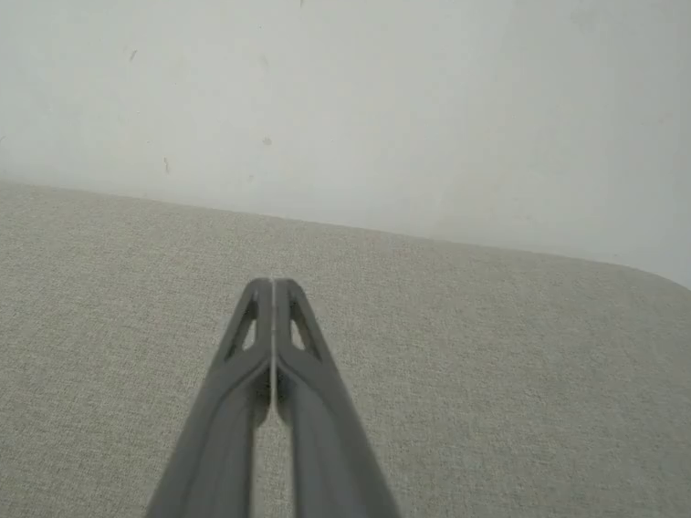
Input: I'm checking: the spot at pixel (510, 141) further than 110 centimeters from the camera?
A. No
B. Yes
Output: A
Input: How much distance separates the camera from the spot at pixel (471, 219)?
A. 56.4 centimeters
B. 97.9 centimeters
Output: A
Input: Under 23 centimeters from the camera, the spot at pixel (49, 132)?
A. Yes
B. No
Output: B
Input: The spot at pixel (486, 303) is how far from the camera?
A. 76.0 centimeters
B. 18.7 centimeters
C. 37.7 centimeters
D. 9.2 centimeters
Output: C
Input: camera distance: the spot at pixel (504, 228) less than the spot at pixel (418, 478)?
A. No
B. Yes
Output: A
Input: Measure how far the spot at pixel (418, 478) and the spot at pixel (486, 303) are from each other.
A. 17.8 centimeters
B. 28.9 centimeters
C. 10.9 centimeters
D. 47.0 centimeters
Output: A
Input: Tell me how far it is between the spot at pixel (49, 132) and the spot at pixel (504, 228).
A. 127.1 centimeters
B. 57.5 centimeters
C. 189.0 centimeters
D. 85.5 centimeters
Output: B
